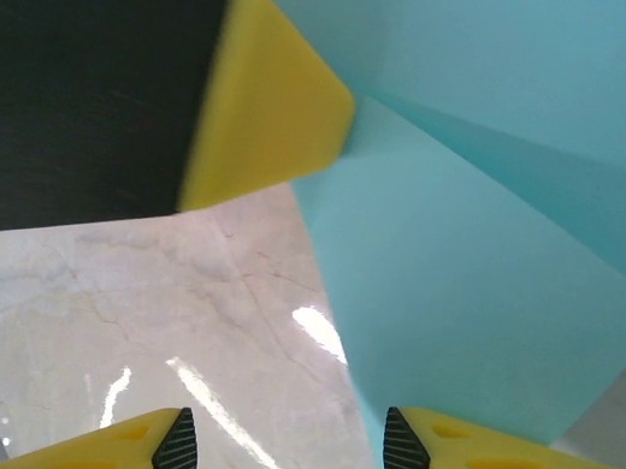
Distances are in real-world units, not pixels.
The straight-line distance between pixel <113, 303> and pixel <559, 179> is 175 mm.
Along the camera's viewing axis, the paper located at <480, 288> is 103 mm out.
Between pixel <365, 328> and pixel <204, 180>, the one that lies farther from the camera is pixel <365, 328>.
In this image, the depth of pixel <544, 279> is roughly 96 mm.
